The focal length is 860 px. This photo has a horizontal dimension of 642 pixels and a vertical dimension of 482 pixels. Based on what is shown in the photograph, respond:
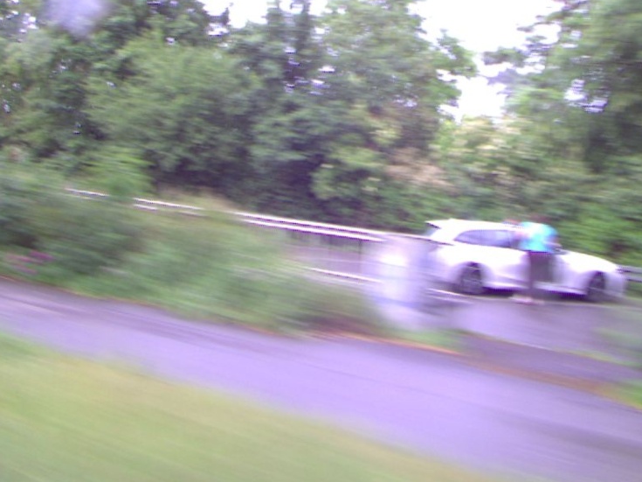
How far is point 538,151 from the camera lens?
23.1 meters

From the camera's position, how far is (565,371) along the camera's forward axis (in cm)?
879

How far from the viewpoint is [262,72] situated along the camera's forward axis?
25.7 meters

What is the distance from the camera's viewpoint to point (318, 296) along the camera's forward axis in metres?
9.08

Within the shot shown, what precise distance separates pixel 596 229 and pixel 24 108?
24797mm

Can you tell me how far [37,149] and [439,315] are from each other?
1018 inches

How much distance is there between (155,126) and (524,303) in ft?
45.9

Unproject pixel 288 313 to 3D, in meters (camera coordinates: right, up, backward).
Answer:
(-0.31, -0.68, -8.54)

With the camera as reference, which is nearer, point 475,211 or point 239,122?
point 475,211

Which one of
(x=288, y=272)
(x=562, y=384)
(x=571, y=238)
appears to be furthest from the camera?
(x=571, y=238)

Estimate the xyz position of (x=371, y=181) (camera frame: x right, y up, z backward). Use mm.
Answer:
(1436, 1627, -24293)

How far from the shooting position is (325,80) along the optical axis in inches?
991

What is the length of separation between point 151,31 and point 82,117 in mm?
5299

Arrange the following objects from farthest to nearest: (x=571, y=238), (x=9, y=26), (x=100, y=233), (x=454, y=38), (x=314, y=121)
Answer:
1. (x=454, y=38)
2. (x=9, y=26)
3. (x=314, y=121)
4. (x=571, y=238)
5. (x=100, y=233)

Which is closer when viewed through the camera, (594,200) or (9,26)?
(594,200)

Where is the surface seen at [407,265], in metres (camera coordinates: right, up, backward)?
(0.98, -0.26, -9.72)

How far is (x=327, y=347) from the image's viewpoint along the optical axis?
26.5 feet

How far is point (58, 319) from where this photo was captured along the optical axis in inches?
311

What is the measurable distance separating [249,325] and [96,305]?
164 cm

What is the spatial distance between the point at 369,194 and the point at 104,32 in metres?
11.9

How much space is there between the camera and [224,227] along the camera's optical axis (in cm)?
1044

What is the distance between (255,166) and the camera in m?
26.7

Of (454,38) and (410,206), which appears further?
(454,38)
